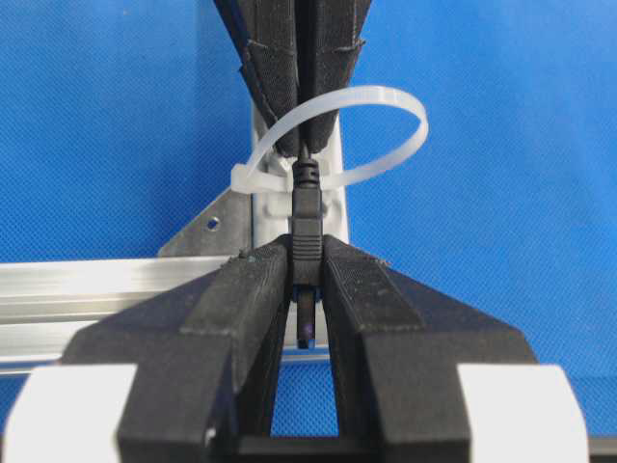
### How much distance separates the camera from the grey corner bracket at [207, 227]? Measure in cm.
19.4 centimeters

### What's the z-distance of pixel [204, 251] from the camera? Measure in cm.
19.0 centimeters

### Next, the distance between the grey corner bracket at [207, 227] and pixel [157, 429]. Measure in cm.
13.6 centimeters

### Which of pixel [462, 374] and pixel [505, 97] is the camera farther from?
Pixel [505, 97]

### How far does pixel [157, 429] lie from the point of view of this shot? Measure in cm.
6.1 centimeters

### Tell me how far into the scene pixel [580, 315] sits, measured from the camera. Measure in cm.
21.2 centimeters

### Is pixel [342, 27] located more distant from the camera compared to pixel [77, 108]? (yes/no)
No

